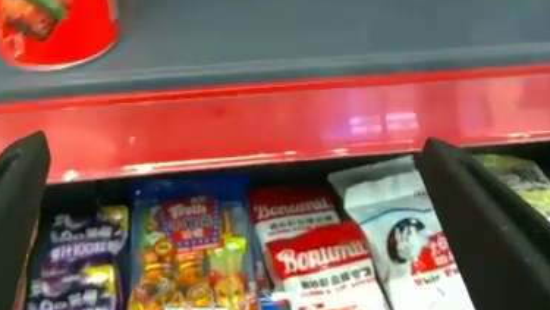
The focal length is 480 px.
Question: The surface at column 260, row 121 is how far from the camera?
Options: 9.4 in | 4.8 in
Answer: 9.4 in

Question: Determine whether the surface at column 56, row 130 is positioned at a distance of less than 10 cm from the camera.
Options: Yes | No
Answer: No

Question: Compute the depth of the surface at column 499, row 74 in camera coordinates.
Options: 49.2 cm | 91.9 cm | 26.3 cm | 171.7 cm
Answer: 26.3 cm

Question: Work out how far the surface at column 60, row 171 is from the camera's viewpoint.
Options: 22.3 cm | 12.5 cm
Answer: 22.3 cm

